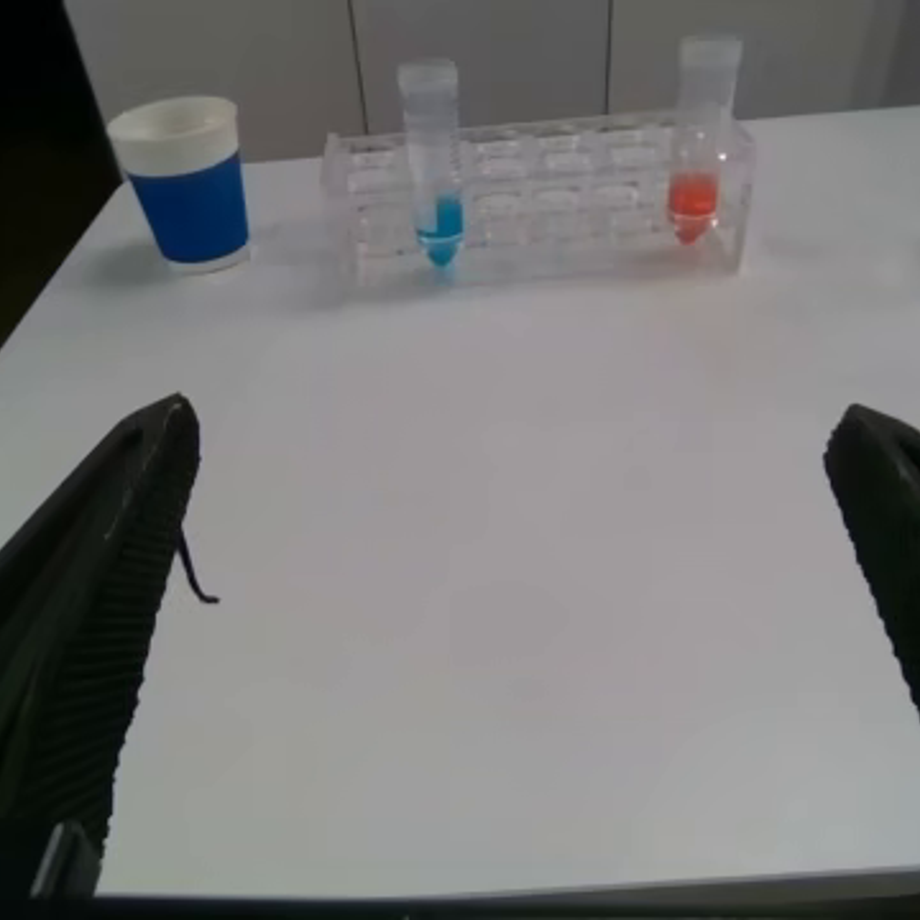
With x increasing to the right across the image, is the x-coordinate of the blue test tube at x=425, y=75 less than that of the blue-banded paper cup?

no

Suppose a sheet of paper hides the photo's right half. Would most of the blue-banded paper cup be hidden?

no

